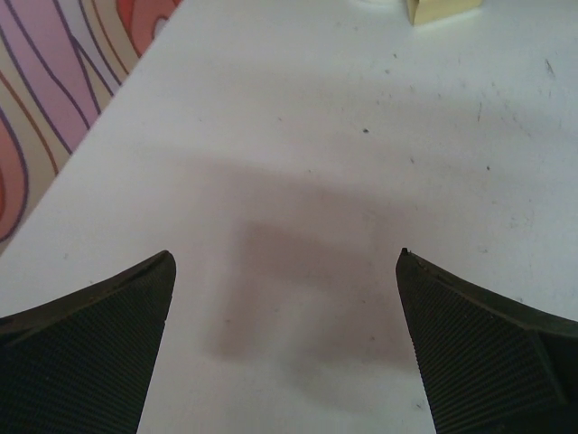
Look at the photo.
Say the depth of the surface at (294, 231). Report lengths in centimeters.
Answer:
21.0
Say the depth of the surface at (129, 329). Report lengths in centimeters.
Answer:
10.6
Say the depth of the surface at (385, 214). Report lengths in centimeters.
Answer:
20.5
